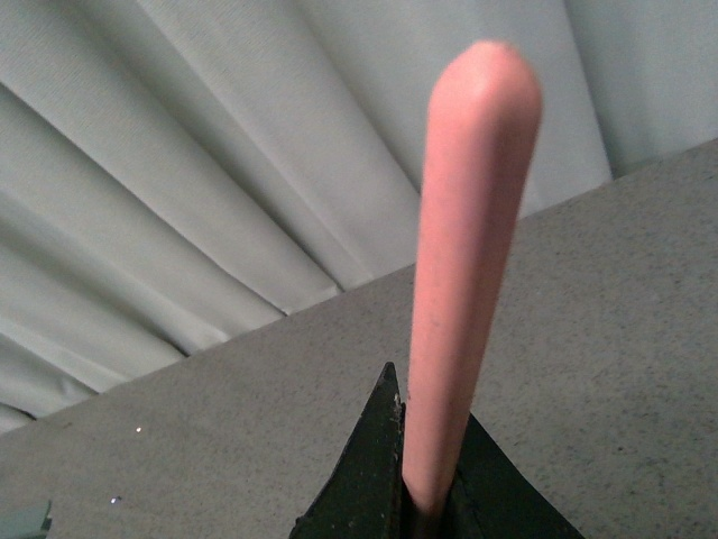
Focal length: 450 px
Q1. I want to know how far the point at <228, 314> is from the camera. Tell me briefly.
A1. Around 558 mm.

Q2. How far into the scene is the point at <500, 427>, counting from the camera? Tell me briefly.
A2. 338 mm from the camera.

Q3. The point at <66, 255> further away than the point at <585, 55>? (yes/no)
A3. Yes.

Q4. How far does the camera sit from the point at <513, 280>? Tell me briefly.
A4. The depth is 412 mm.

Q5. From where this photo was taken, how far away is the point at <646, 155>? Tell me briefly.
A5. It's 431 mm away.

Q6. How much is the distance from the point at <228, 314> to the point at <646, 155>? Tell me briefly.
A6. About 491 mm.

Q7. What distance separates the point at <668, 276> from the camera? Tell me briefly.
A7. Looks like 338 mm.

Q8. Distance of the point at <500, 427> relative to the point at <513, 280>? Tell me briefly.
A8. About 137 mm, straight-line.

